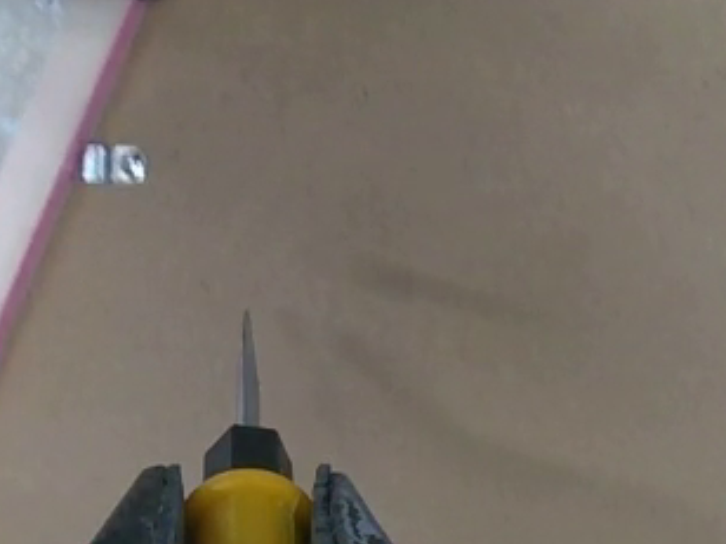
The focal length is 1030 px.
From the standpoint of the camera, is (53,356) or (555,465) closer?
(555,465)

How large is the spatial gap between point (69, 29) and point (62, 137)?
0.098 feet

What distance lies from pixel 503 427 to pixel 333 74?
0.274 ft

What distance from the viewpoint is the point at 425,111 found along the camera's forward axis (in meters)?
0.220

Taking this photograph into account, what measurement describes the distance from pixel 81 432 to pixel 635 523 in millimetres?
126

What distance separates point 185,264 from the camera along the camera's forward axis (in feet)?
0.757

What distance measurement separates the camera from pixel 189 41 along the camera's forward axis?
0.229 m

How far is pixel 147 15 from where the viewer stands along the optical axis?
23.0 cm

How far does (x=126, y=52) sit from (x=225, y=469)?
0.126m

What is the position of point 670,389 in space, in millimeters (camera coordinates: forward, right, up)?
(213, 62, -24)

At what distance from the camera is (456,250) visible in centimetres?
21.9

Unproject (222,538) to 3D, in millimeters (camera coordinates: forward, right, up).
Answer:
(120, -17, -32)

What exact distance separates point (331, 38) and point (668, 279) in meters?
0.086

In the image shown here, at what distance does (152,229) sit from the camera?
23.2cm

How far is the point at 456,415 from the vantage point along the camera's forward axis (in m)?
0.220

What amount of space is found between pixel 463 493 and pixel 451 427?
14 mm

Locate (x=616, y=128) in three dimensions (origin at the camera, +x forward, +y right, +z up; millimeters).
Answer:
(213, 50, 29)

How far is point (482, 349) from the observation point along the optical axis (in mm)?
219

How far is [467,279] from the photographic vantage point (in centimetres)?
21.9
